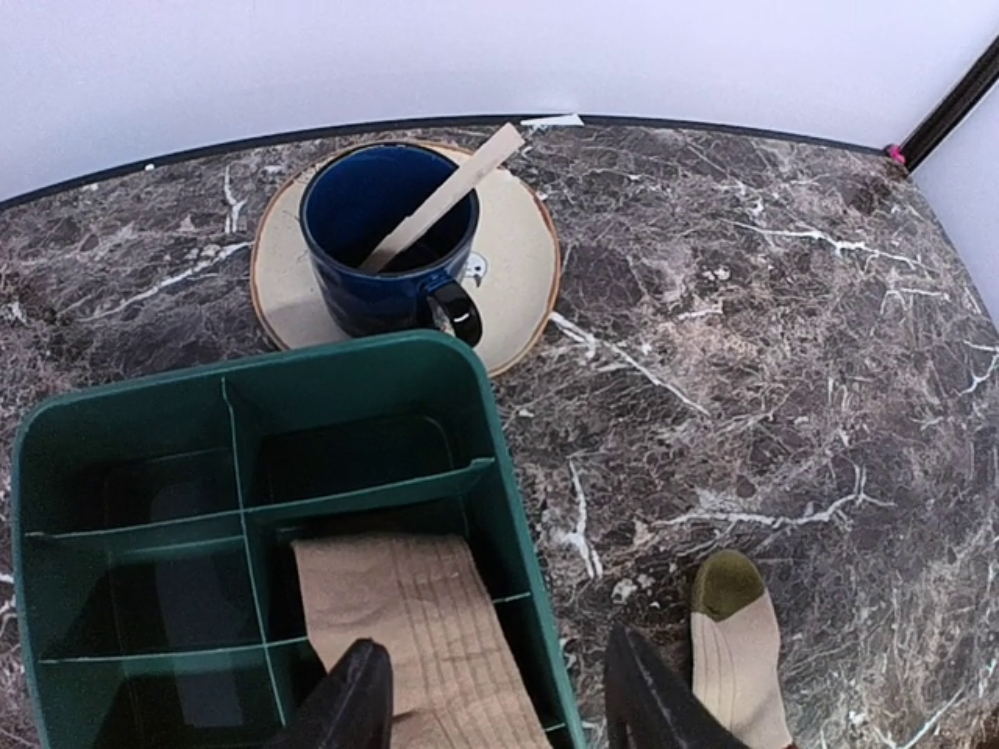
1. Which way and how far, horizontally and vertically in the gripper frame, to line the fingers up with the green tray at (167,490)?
0.186 meters left and 0.085 meters down
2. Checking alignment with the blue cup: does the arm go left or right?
left
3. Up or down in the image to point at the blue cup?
up
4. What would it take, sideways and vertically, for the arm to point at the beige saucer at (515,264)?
0.017 meters right and 0.011 meters up
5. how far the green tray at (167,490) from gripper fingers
0.258 meters
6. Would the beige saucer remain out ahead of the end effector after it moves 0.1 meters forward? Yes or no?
yes
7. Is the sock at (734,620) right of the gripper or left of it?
right
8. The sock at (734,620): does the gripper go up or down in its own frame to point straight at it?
down
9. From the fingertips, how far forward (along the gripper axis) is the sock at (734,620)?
0.131 meters
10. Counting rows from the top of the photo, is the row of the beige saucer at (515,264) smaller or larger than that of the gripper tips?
smaller
